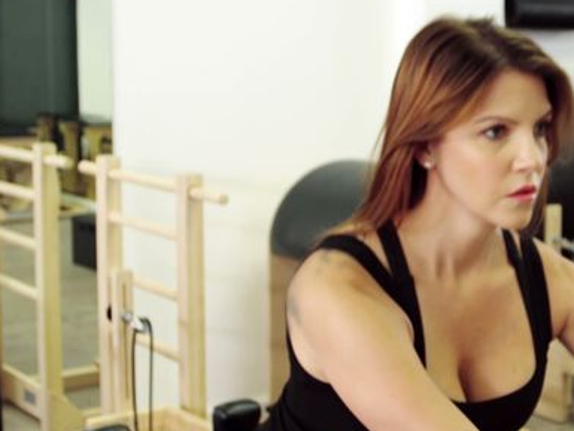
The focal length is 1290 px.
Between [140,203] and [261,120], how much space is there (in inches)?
17.9

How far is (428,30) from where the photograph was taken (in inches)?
54.3

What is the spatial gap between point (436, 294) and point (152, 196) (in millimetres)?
2384

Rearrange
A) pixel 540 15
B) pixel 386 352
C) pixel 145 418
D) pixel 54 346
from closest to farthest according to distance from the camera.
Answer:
1. pixel 386 352
2. pixel 145 418
3. pixel 54 346
4. pixel 540 15

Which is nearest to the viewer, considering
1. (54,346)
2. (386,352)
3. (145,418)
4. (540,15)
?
(386,352)

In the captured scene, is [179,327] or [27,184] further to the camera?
[27,184]

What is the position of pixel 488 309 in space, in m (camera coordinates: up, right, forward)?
(-0.11, 0.23, 1.49)

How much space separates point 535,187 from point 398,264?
0.57ft

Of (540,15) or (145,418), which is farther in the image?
(540,15)

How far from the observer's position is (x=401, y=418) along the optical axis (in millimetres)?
1277

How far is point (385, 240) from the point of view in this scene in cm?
143

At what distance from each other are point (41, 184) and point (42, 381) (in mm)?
538

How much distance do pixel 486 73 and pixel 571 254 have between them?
10.3 ft

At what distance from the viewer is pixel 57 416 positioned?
144 inches

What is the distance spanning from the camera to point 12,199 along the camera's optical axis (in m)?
3.79

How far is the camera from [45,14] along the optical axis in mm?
3599

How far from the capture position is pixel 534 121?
1379 mm

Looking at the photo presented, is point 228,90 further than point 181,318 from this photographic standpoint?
Yes

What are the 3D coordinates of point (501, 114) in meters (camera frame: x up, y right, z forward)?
(0.11, 0.23, 1.35)

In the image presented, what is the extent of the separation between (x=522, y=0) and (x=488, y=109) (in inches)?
123

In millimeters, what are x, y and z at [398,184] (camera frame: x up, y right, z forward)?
(34, 123, 1418)

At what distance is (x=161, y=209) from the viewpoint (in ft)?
12.4

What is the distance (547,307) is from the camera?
152 centimetres
